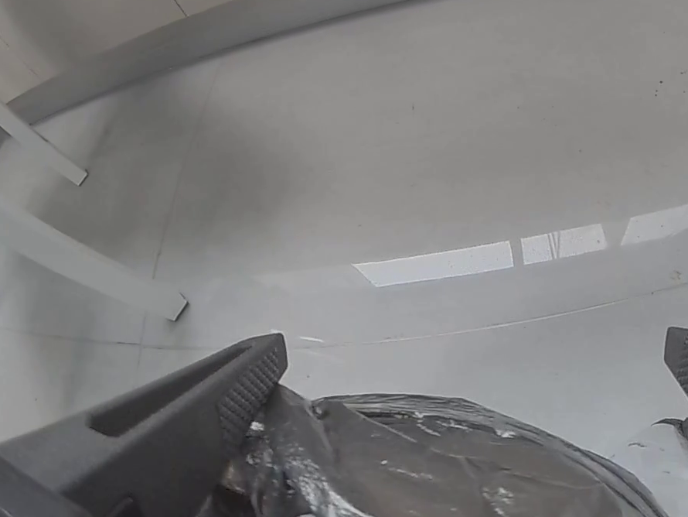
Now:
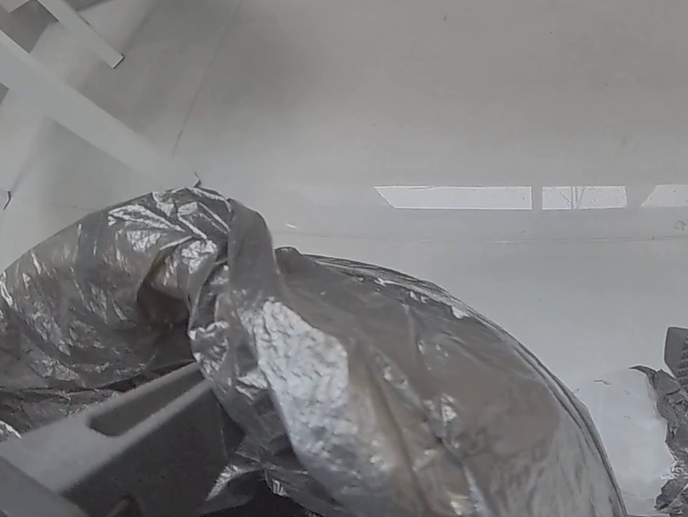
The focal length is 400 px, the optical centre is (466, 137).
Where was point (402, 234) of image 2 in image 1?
[407, 330]
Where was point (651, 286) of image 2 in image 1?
[658, 336]
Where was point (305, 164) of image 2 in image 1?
[295, 272]
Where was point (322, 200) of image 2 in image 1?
[319, 306]
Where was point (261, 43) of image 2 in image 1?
[230, 150]
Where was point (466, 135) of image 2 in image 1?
[453, 221]
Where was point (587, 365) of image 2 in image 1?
[613, 424]
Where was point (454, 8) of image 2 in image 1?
[419, 94]
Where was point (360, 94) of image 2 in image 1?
[340, 193]
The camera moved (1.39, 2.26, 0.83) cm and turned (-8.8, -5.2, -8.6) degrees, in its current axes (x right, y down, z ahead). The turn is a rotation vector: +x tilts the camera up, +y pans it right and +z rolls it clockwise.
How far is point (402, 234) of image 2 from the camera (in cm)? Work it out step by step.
Same point in image 1: (407, 330)
Lens distortion: too large to triangulate
Depth by eye ~ 32.8 cm
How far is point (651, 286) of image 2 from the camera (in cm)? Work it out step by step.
Same point in image 1: (658, 336)
Lens distortion: too large to triangulate
Depth by eye ~ 27.6 cm
